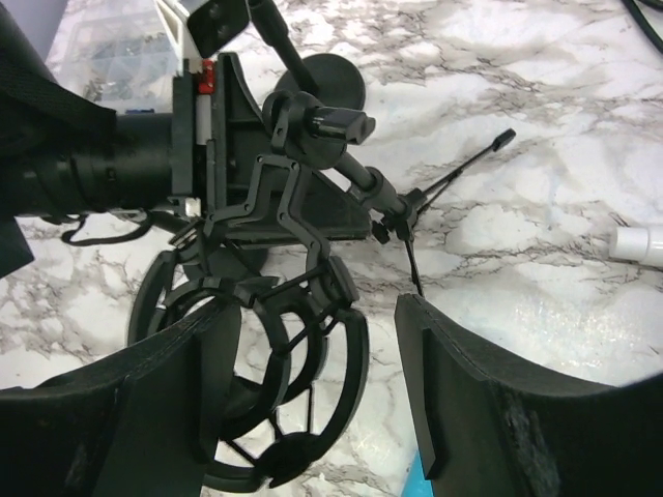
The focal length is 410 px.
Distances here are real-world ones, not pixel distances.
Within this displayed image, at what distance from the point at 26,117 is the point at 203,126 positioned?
0.08 meters

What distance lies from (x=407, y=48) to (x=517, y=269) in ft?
0.87

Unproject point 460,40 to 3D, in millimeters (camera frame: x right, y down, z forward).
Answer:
(132, -220, 422)

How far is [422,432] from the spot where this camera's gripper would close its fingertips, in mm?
56

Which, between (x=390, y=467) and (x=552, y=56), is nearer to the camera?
(x=390, y=467)

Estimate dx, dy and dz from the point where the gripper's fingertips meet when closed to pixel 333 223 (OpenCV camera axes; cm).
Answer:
(0.5, -3.5, 7.6)

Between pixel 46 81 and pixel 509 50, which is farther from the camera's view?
pixel 509 50

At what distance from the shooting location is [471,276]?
370 millimetres

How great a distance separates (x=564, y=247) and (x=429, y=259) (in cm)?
11.5

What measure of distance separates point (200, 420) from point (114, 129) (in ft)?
0.59

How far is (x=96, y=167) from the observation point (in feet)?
0.71

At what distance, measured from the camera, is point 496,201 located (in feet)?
1.24

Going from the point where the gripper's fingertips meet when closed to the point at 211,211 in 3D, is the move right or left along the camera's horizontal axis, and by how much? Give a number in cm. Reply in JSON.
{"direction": "left", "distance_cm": 5.5}

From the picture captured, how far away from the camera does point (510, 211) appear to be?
0.37 metres

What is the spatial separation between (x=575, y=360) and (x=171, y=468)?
338 millimetres

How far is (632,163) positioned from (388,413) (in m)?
0.31

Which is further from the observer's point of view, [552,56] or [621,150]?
[552,56]

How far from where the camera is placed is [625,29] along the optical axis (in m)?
0.37

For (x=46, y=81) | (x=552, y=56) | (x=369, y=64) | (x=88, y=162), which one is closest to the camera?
(x=46, y=81)

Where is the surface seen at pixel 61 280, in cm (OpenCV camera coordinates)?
(-36.4, 3.9, 53.8)

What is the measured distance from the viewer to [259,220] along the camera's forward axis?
20.0cm

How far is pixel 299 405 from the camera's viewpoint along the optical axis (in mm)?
396

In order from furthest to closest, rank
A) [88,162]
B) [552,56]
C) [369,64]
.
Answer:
[369,64]
[552,56]
[88,162]

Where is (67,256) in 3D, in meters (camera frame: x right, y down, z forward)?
(-0.359, 0.007, 0.542)

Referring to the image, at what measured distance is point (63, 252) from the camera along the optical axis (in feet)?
1.79

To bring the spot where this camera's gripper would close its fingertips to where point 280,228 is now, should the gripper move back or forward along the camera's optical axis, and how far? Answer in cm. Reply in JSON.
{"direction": "forward", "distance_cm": 6.0}

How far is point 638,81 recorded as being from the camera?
0.36 metres
